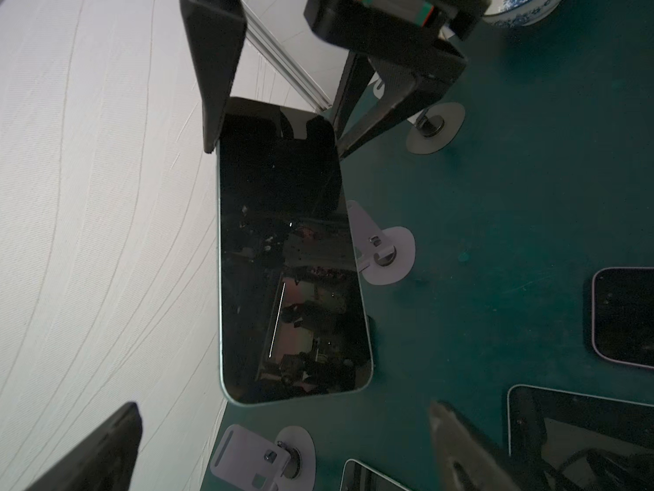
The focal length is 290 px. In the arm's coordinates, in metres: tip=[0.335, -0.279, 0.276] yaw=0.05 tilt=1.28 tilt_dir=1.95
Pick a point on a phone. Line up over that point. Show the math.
Phone: pixel (288, 272)
Where the gripper would land: (525, 469)
Offset right in the picture: about -0.001 m
Offset up in the picture: about 0.058 m
Picture right, in the arm's axes = (cos(yaw), sin(yaw)) = (cos(0.05), sin(0.05)) = (0.999, 0.050)
Picture up, in the arm's axes = (-sin(yaw), cos(yaw)) = (-0.050, 0.999)
Move = offset right * picture right + offset up * picture up = -0.001 * (0.999, 0.050) + 0.058 * (-0.050, 0.999) = (-0.004, 0.058) m
Goal = tip + move = (0.335, -0.279) + (-0.004, 0.058) = (0.331, -0.221) m
Distance to move = sqrt((-0.004)^2 + 0.058^2) = 0.058 m
Lined up already (within 0.02 m)? 0.058 >= 0.02, so no
